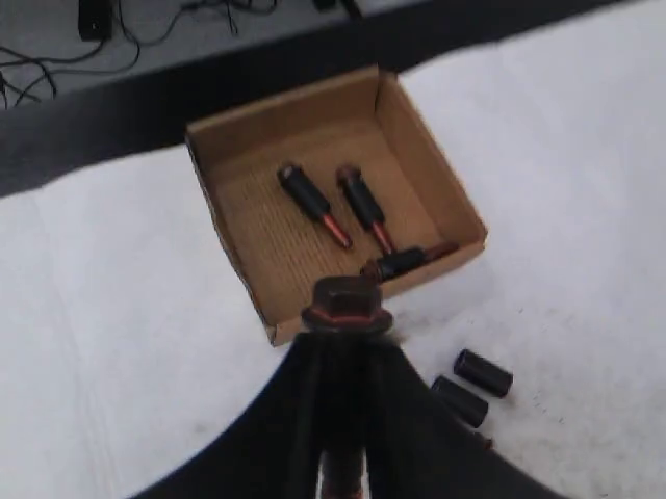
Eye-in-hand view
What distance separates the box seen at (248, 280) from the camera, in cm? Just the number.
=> 34.8
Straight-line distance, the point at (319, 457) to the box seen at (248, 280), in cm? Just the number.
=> 25.1
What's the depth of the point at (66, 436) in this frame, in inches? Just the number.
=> 11.7
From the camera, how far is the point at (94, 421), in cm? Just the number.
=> 30.2
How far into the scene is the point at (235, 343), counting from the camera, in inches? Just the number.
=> 13.0
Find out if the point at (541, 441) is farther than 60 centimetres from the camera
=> No.
